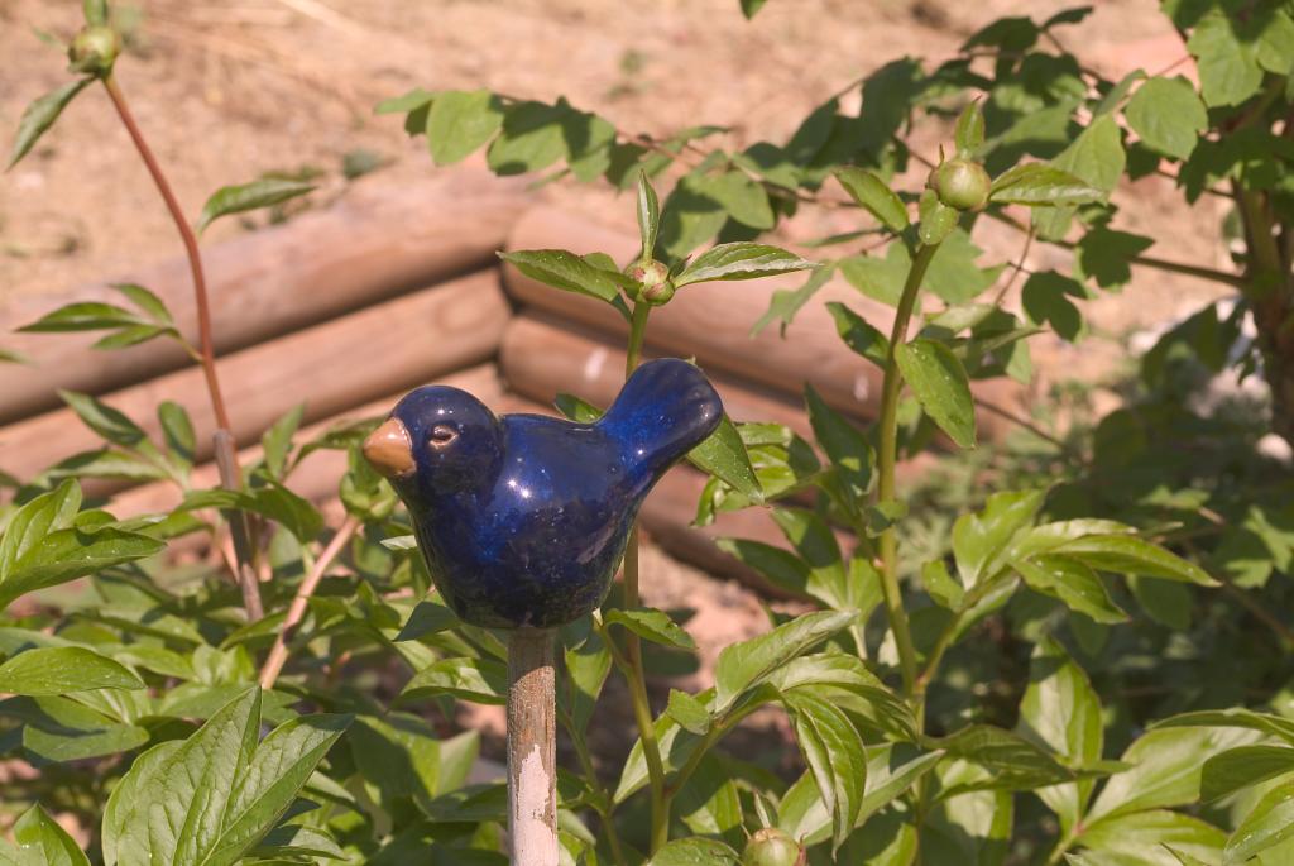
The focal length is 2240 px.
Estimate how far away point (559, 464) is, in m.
0.758
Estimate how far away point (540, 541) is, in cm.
75.1
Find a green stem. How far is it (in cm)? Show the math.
Pixel: (636, 644)
Opposite edges: (636, 306), (651, 850)
Size in the image = √((651 − 636)² + (850 − 306)²) = 544 px
True size ≈ 20.9 cm
Depth = focal length × true size / size in the image = 2240 × 20.9 / 544 = 86.1 cm
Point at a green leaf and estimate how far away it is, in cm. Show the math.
Pixel: (1064, 723)
Opposite edges: (1048, 639), (1077, 822)
Size in the image = √((1077 − 1048)² + (822 − 639)²) = 185 px
True size ≈ 8.3 cm
Depth = focal length × true size / size in the image = 2240 × 8.3 / 185 = 100.5 cm
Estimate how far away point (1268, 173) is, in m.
1.034
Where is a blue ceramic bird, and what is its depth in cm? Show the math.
Pixel: (535, 491)
Opposite edges: (418, 535), (720, 419)
Size in the image = √((720 − 418)² + (535 − 419)²) = 324 px
True size ≈ 10.9 cm
Depth = focal length × true size / size in the image = 2240 × 10.9 / 324 = 75.4 cm
